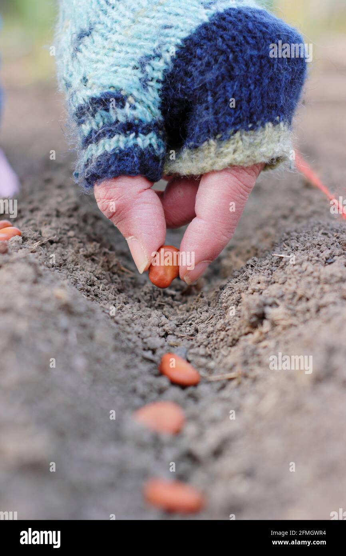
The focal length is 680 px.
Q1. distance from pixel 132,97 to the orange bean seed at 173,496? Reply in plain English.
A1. distance from pixel 132,97 to the orange bean seed at 173,496 is roughly 12.9 centimeters

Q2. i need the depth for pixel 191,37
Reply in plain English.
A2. The distance between the lens and pixel 191,37 is 22.3 centimeters.

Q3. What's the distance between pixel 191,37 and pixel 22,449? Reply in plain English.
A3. The actual distance between pixel 191,37 and pixel 22,449 is close to 14.1 centimeters.

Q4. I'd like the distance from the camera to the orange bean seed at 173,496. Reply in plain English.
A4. The distance from the camera to the orange bean seed at 173,496 is 16.5 centimeters.

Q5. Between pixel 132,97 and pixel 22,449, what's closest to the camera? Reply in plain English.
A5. The nearer to the camera, of pixel 132,97 and pixel 22,449, is pixel 22,449.

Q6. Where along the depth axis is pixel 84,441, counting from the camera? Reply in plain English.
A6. Pixel 84,441 lies at roughly 17.3 centimeters from the camera.

